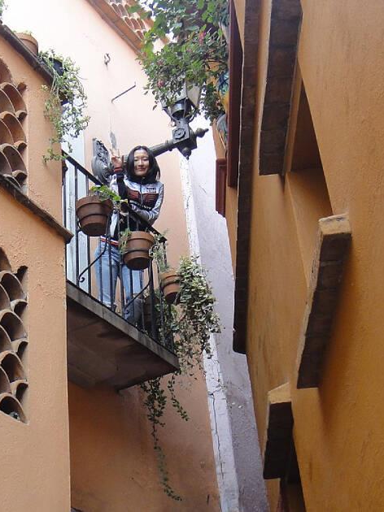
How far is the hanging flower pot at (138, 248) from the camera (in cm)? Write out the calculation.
Endpoints: (138, 230), (138, 270)
Actual size ≈ 33.5 cm
Size in the image = 270 − 230 = 40 px
Focal length ≈ 970 px
Distance = focal length × actual size / size in the image = 970 × 33.5 / 40 = 812.4 cm
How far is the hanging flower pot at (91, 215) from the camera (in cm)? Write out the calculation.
Endpoints: (94, 193), (94, 236)
Actual size ≈ 33.5 cm
Size in the image = 236 − 193 = 43 px
Distance = focal length × actual size / size in the image = 970 × 33.5 / 43 = 755.7 cm
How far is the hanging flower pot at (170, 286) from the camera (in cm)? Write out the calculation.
Endpoints: (170, 269), (170, 304)
Actual size ≈ 30.9 cm
Size in the image = 304 − 269 = 35 px
Distance = focal length × actual size / size in the image = 970 × 30.9 / 35 = 856.4 cm
